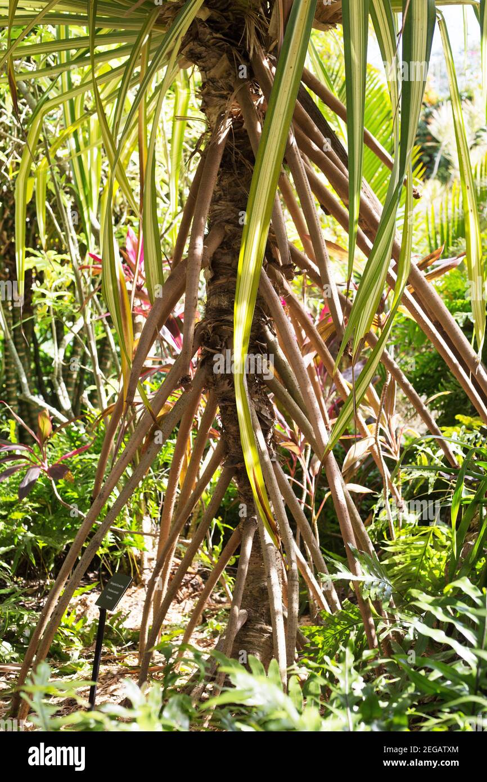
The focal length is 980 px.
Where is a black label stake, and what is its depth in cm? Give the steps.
Pixel: (106, 606)
Edges: (88, 709), (118, 573)
Span in pixels = sqrt((118 - 88)^2 + (709 - 573)^2) = 139 px
True span ≈ 36.0 cm
Depth = focal length * true span / span in pixels = 980 * 36.0 / 139 = 253.8 cm
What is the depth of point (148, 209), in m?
2.488
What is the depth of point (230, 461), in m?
2.656
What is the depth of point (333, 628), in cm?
233.1
